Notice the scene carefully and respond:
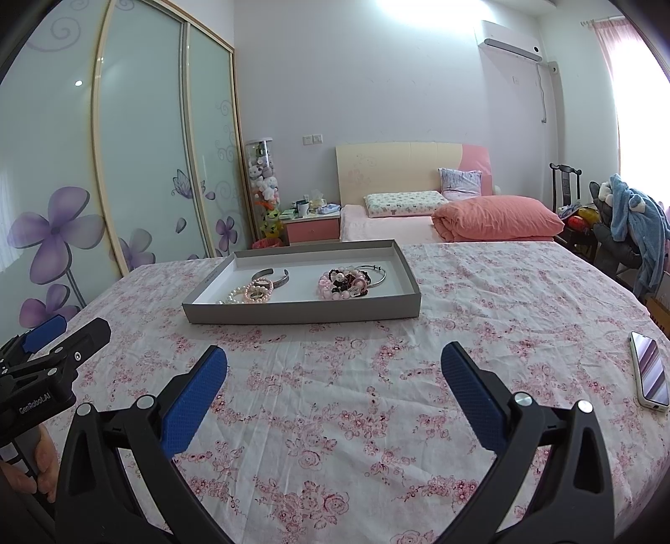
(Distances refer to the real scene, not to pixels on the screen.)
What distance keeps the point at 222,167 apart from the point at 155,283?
1.67 m

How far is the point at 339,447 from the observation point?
0.17 m

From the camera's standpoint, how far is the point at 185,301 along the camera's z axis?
331 millimetres

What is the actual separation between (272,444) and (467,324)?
0.814ft

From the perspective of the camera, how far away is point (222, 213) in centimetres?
185.0

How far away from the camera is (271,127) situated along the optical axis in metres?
2.06

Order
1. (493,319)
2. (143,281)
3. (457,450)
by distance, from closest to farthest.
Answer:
(457,450) → (493,319) → (143,281)

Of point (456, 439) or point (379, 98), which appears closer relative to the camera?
point (456, 439)

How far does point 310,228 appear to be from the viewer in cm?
209.5

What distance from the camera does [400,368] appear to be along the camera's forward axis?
0.778 feet

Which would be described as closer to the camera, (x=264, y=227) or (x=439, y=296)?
(x=439, y=296)

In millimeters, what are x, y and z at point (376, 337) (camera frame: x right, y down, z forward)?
(47, 75, 285)

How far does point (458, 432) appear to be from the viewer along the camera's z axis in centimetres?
15.9

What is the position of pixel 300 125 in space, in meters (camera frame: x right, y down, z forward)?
(-0.305, -1.322, 2.056)

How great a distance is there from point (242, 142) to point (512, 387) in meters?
2.57

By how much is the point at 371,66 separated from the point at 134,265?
2.38 meters

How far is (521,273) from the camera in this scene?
37.0cm
